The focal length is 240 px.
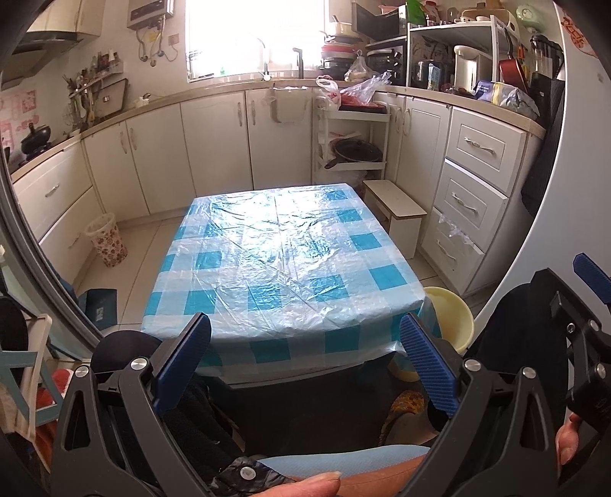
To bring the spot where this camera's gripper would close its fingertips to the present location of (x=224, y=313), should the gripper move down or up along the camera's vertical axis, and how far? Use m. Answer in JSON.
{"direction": "down", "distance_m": 0.068}

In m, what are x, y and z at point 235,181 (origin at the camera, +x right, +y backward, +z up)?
(-0.416, -1.329, 0.401)

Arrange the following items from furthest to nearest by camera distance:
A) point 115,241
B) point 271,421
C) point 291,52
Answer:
point 291,52 > point 115,241 > point 271,421

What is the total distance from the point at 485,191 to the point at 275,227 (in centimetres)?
67.7

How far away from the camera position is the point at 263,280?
406 mm

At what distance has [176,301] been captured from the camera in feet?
1.180

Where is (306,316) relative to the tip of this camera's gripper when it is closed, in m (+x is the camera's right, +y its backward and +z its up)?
(0.003, -0.214, -0.067)

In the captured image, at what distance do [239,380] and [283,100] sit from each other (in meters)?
1.193

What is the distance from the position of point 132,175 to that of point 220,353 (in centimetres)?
137.1

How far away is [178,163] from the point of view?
1.171 metres

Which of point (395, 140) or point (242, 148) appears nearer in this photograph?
point (395, 140)

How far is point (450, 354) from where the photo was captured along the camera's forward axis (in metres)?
0.074

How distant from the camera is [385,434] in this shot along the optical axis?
16.57 inches

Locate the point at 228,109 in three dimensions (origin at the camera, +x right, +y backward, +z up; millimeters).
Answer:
(-410, -1060, 744)

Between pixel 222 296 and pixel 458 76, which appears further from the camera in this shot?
pixel 458 76

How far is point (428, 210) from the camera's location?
929 millimetres

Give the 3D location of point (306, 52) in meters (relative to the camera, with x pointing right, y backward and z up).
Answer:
(0.015, -1.302, 1.456)

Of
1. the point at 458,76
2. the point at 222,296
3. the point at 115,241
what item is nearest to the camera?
the point at 222,296

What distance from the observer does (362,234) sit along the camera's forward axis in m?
0.509

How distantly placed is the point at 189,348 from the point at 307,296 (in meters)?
0.296

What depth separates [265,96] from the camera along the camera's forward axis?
3.443 ft

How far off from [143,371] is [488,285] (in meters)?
1.161

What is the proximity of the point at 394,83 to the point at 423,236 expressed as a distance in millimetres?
939

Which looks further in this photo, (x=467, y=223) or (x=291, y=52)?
(x=291, y=52)

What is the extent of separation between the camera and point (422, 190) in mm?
946

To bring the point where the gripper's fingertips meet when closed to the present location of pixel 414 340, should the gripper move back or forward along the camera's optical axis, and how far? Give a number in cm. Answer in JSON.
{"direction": "back", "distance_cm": 3.7}

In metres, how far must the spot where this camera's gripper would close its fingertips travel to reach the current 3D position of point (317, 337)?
0.219
